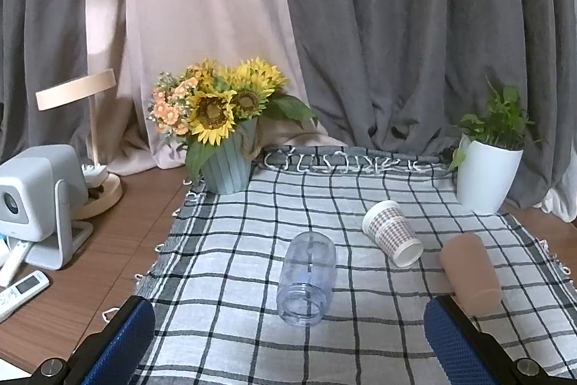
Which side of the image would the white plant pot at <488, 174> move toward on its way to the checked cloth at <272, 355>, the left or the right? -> left
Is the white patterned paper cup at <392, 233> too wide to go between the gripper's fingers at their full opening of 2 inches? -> yes
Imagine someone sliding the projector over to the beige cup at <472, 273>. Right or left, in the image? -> right
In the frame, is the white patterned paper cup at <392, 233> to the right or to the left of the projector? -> right
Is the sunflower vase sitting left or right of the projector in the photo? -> right
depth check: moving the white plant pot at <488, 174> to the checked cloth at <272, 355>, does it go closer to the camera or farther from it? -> closer
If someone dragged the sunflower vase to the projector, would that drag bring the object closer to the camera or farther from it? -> closer
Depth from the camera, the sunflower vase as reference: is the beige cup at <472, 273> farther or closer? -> closer
